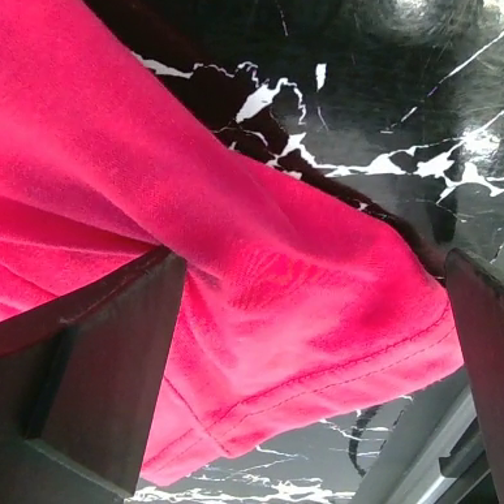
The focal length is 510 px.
How far left or right should I steer the arm to line up with the red cloth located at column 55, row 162 (inches)? Number only. Count left as positive.
2.4

From the camera, how far is the red cloth (inches)? Number only.
4.6

